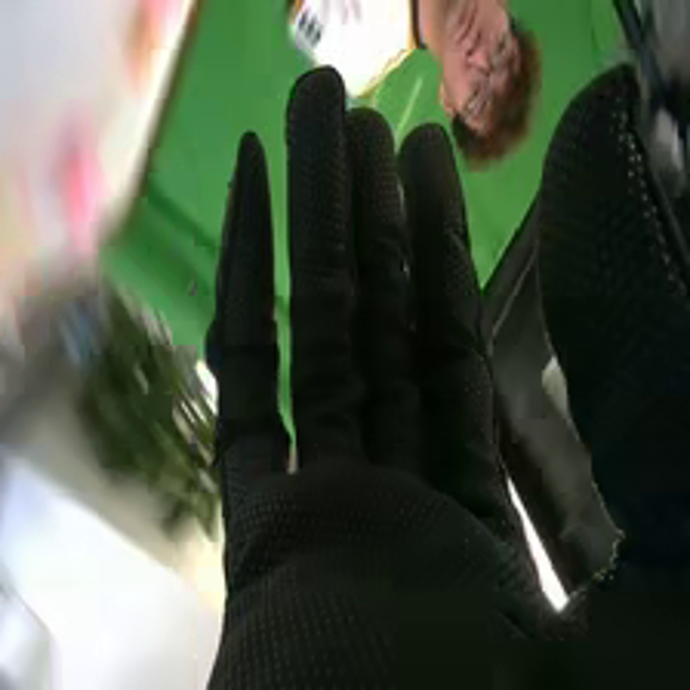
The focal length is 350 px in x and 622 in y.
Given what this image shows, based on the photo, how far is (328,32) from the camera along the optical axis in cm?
79.9

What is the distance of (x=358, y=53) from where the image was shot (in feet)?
2.746

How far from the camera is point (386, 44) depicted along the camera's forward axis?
84.2 centimetres
